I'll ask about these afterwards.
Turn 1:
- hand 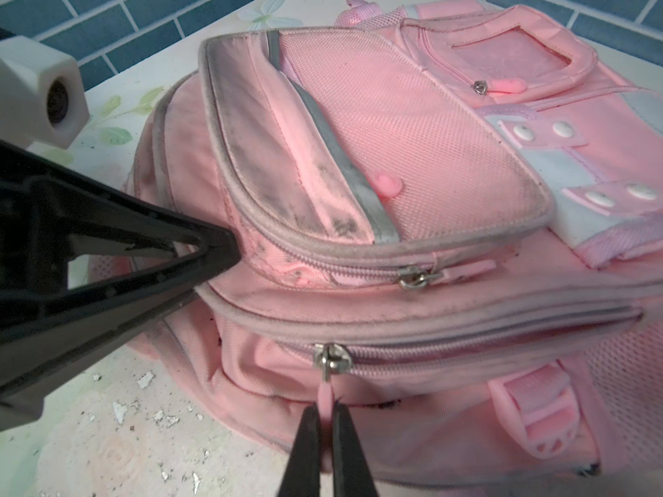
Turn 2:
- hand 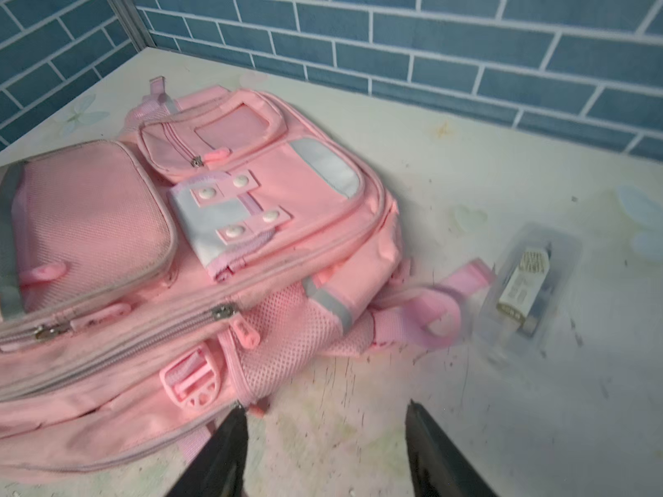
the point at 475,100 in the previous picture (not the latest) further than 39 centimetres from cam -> no
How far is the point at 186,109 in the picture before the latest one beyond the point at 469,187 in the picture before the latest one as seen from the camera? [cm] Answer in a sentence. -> It's 3.6 centimetres farther away.
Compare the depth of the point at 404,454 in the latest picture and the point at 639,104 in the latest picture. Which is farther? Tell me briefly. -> Looks like the point at 639,104 in the latest picture.
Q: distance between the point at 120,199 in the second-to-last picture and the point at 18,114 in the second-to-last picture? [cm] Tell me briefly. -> About 4.7 centimetres, straight-line.
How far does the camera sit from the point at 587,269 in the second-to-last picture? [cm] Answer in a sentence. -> It's 13.4 centimetres away.
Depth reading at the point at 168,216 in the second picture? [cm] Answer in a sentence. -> I'd estimate 22.9 centimetres.
